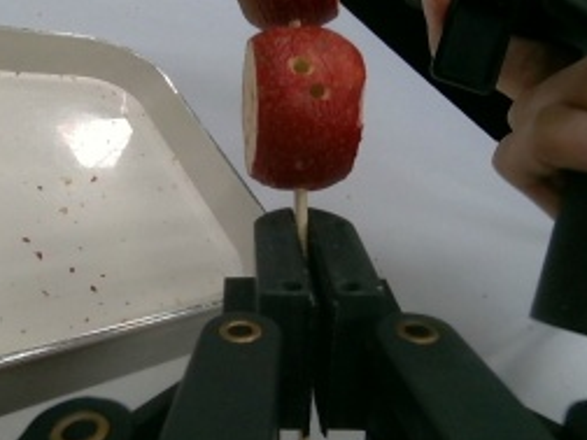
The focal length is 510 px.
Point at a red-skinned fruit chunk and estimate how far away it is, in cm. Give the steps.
Pixel: (303, 64)
Edges: (303, 26), (303, 187)
Span in the image = 187 − 26 = 161 px
Real span ≈ 2.7 cm
Distance from the camera = focal length × real span ÷ span in the image = 510 × 2.7 ÷ 161 = 8.6 cm
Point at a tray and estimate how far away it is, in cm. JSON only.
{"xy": [8, 208], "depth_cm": 16.4}
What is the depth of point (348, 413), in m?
0.077
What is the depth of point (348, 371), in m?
0.076
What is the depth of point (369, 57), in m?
0.462
